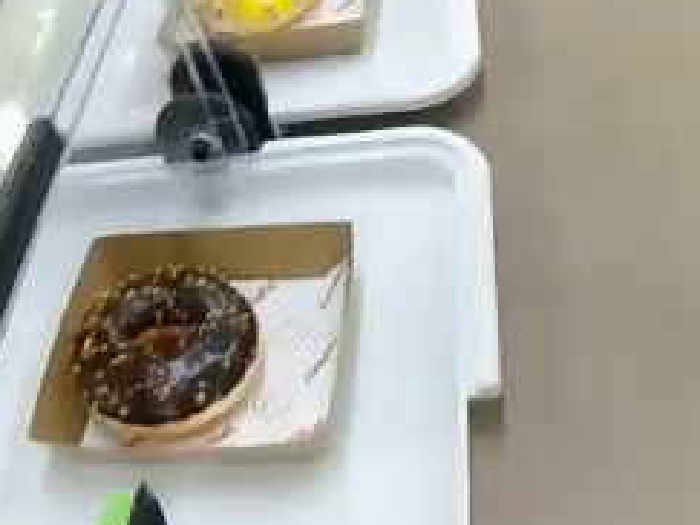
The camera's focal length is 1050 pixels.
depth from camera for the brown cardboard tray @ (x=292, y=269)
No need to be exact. 21 inches.
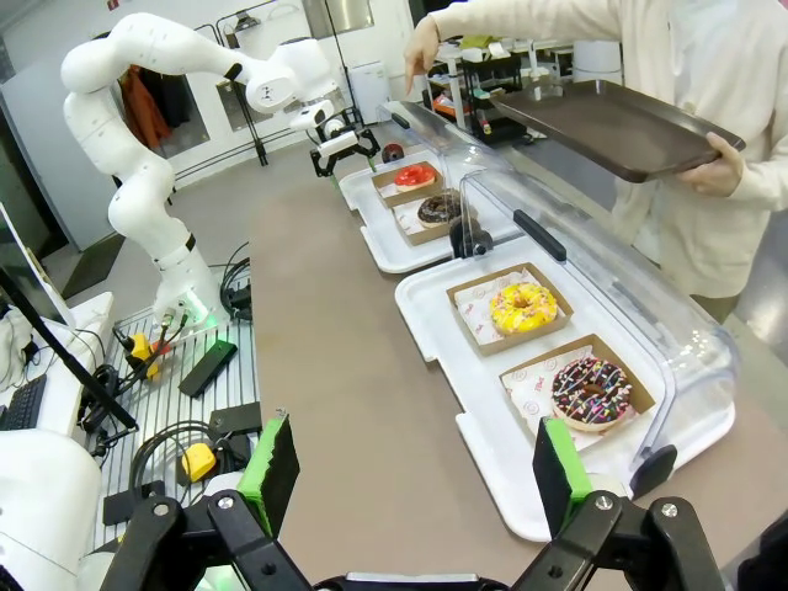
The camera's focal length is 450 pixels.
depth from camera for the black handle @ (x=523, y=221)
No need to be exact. 18 inches.
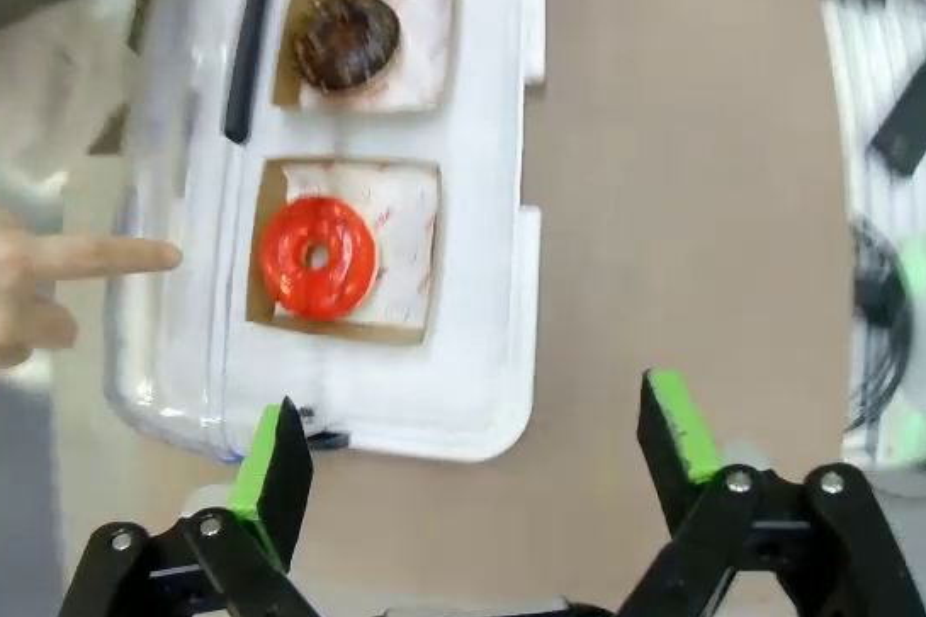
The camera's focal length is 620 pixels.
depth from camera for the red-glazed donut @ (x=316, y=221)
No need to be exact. 18 inches.
